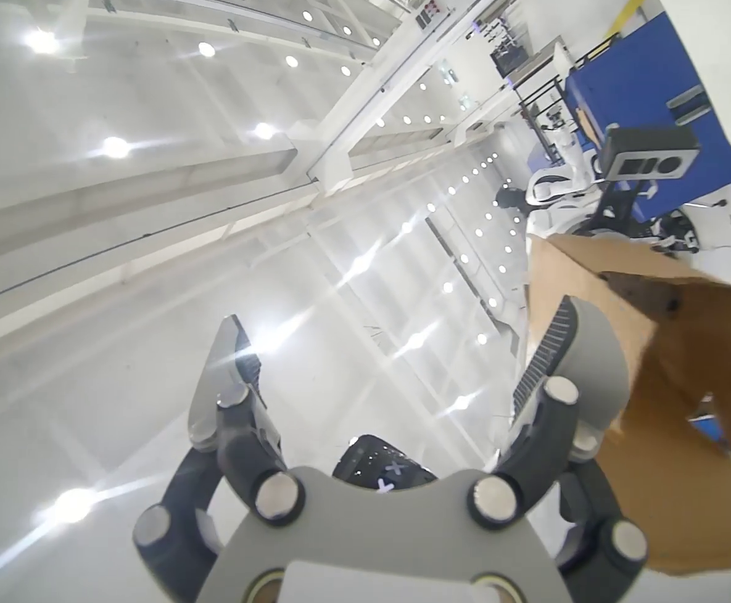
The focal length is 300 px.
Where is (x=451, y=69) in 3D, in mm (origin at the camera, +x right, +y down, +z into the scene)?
(1859, -4895, 5861)

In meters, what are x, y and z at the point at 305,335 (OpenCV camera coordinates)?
(-0.756, 0.452, 4.026)

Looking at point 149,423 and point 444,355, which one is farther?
point 444,355

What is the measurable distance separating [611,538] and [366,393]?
13.490 ft

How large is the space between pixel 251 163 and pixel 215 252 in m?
1.37

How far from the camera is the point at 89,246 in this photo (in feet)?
10.40

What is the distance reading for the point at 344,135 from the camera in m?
4.28

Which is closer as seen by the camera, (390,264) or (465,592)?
(465,592)

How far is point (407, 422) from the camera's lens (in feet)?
13.31

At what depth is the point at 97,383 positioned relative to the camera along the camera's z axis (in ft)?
10.17

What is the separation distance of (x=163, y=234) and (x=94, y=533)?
3161mm

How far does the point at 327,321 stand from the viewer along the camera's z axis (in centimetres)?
422.1

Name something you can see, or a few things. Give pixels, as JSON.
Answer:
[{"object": "carton", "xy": [674, 417]}]

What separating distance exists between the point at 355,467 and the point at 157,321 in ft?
12.52

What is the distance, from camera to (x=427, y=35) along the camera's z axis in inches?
143.97

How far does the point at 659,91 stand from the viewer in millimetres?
844

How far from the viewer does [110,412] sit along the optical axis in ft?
10.09

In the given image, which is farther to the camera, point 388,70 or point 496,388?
point 496,388
